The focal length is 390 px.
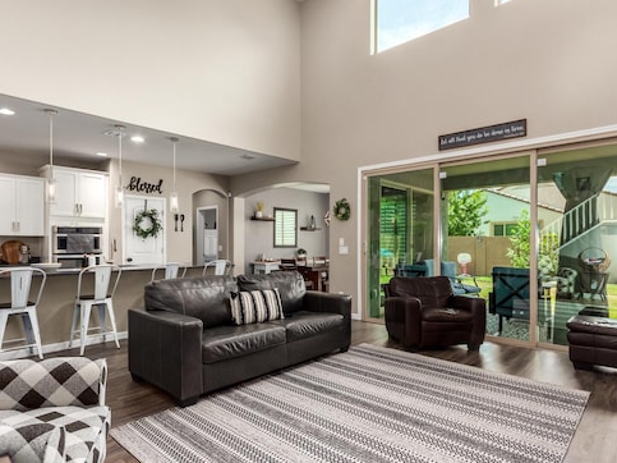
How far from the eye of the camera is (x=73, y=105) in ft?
14.0

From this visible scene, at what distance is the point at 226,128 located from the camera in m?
5.86

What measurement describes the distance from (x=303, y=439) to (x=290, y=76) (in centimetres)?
609

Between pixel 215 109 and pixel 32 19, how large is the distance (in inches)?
91.6

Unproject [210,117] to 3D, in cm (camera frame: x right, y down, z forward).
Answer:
(-144, -165, 566)

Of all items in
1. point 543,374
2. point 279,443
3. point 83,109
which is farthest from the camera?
point 83,109

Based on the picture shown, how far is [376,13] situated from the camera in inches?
243

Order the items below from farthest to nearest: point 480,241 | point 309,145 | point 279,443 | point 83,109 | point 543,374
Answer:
point 309,145
point 480,241
point 83,109
point 543,374
point 279,443

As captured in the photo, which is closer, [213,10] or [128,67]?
[128,67]

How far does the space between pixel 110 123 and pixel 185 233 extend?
3.43 meters

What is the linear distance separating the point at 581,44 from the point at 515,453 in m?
4.25

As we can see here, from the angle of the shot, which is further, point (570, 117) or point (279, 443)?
point (570, 117)

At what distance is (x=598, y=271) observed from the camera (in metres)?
4.34

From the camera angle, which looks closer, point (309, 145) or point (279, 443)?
point (279, 443)

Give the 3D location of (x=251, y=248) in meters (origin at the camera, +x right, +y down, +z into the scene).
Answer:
(-1.41, 0.43, 9.32)

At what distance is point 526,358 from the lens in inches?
160

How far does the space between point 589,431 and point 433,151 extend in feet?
12.3

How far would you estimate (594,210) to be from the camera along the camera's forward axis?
435 centimetres

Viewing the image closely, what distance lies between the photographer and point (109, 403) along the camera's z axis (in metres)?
2.79

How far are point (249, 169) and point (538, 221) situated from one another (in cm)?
512

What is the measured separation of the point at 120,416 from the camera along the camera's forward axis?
260 cm

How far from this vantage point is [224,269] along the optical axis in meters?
5.67

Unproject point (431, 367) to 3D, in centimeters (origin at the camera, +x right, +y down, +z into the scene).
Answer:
(116, 130, 369)
